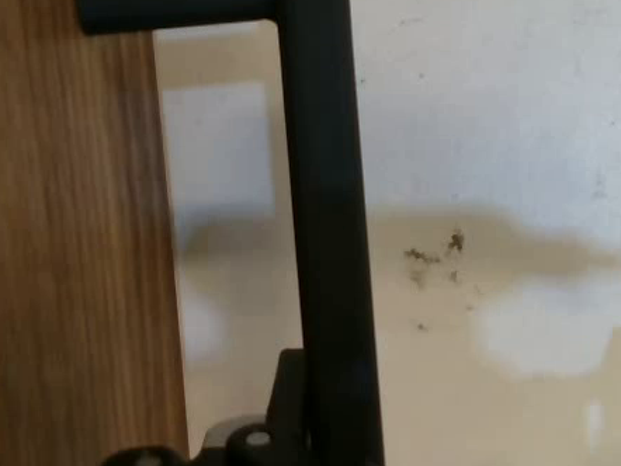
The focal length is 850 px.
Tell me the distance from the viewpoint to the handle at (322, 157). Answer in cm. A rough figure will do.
15cm
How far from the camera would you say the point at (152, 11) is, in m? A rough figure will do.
0.16m
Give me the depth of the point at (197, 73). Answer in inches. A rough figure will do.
10in
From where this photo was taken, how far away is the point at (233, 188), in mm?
243mm
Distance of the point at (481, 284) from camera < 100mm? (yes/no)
no
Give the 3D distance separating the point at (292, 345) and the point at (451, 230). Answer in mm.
56mm
